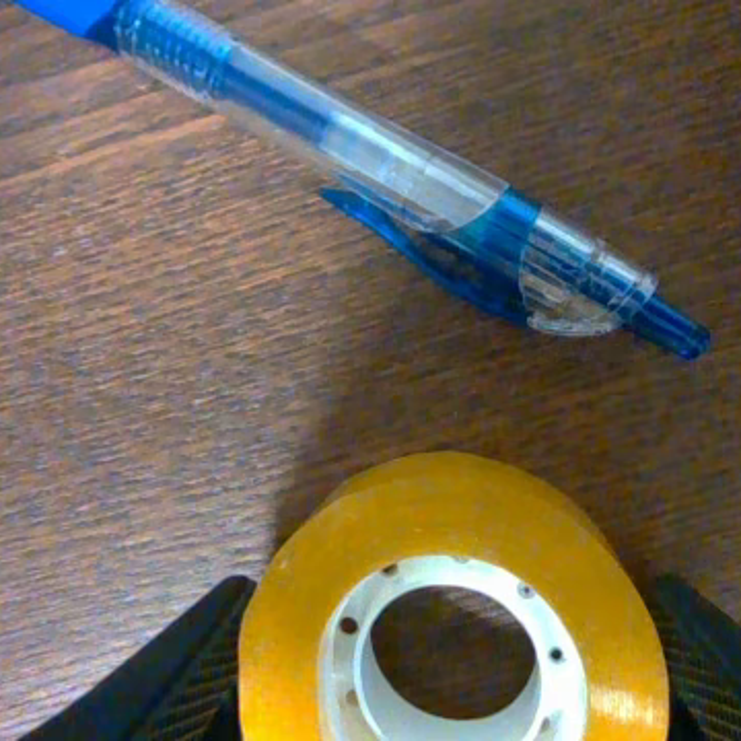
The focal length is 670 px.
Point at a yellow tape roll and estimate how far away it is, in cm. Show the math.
Pixel: (443, 515)
Edge pixels: (254, 596), (639, 596)
Apparent span = 639 − 254 = 385 px
Physical span ≈ 4.7 cm
Depth = focal length × physical span ÷ apparent span = 670 × 4.7 ÷ 385 = 8.2 cm
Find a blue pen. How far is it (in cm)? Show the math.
Pixel: (497, 248)
Edge pixels: (342, 209), (392, 124)
Apparent span = √((392 − 342)² + (209 − 124)²) = 99 px
Physical span ≈ 1.3 cm
Depth = focal length × physical span ÷ apparent span = 670 × 1.3 ÷ 99 = 8.8 cm
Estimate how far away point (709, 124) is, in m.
0.093
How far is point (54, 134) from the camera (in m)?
0.100
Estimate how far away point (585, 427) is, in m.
0.098
